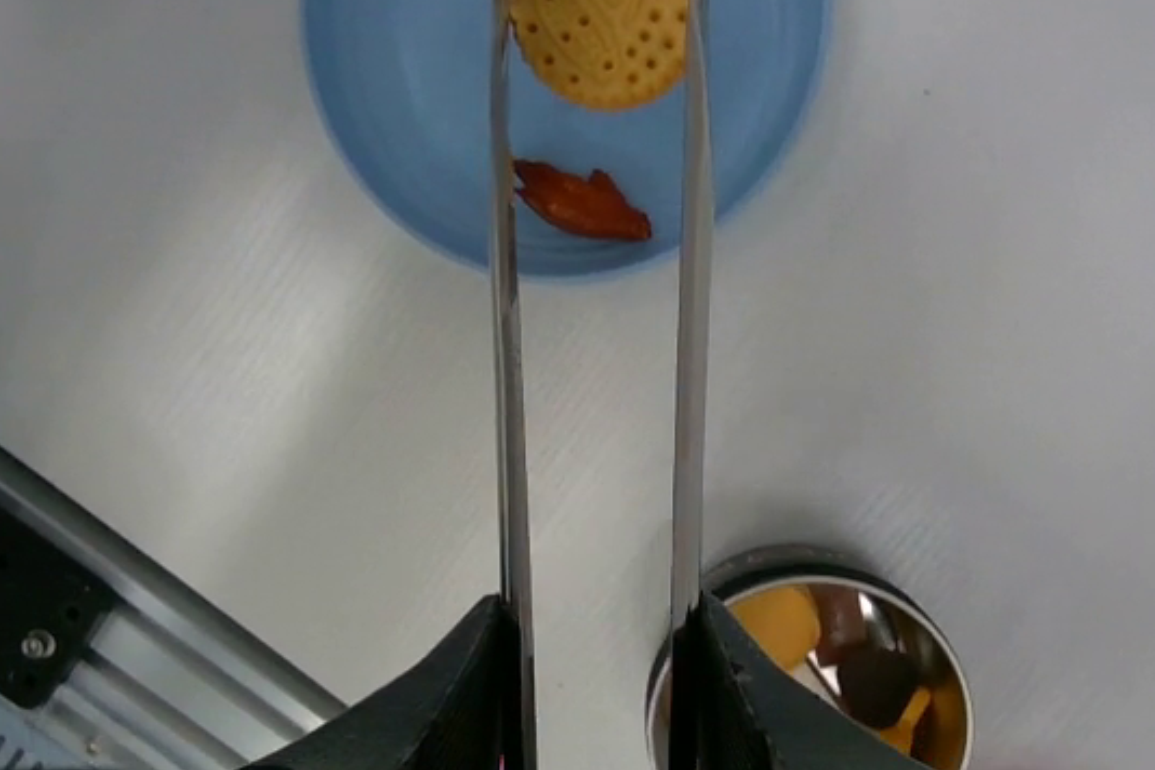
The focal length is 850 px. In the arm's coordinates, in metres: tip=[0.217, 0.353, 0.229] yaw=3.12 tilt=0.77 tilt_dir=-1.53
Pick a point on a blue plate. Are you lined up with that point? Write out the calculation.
Blue plate: pixel (405, 117)
Spot straight below the gripper: (634, 487)
Error right in the image ≈ -0.094 m
Error up in the image ≈ 0.150 m
Image right, in the arm's axes = (cos(yaw), sin(yaw)) = (cos(3.12), sin(3.12)) = (-1.000, 0.022)
Image up, in the arm's axes = (-sin(yaw), cos(yaw)) = (-0.022, -1.000)
Move = error right × image right + error up × image up = -0.094 × (-1.000, 0.022) + 0.150 × (-0.022, -1.000) = (0.091, -0.152) m
New position = tip + move = (0.217, 0.353) + (0.091, -0.152) = (0.308, 0.201) m
Length of the move = √(0.091² + (-0.152)²) = 0.177 m
Lined up (within 0.02 m)? 0.177 ≥ 0.02, so no
